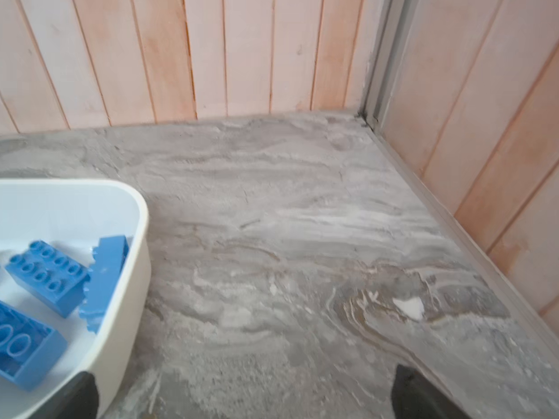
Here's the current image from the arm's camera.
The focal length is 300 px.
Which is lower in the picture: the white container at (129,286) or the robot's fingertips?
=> The robot's fingertips.
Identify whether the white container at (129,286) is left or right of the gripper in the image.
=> Left.
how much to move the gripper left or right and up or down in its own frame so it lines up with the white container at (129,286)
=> Left 2.4 inches and down 0.9 inches.
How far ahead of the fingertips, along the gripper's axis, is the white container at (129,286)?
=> About 3.0 inches.
